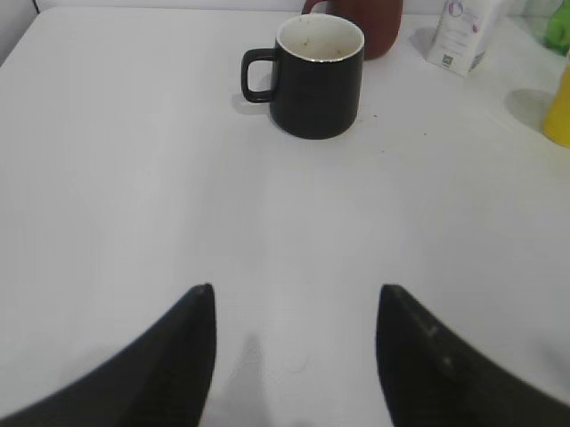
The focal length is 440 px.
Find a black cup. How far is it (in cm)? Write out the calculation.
Pixel: (325, 102)
Endpoints: (241, 68), (361, 81)
Size in the image = √((361 - 241)² + (81 - 68)²) = 121 px
Physical size ≈ 11.1 cm
Distance = focal length × physical size / size in the image = 440 × 11.1 / 121 = 40.4 cm
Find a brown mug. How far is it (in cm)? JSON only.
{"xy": [378, 17], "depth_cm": 48.7}
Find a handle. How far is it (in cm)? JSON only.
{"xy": [254, 55], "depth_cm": 39.9}
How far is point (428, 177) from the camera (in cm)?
39.5
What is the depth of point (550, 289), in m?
0.322
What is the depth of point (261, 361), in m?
0.280
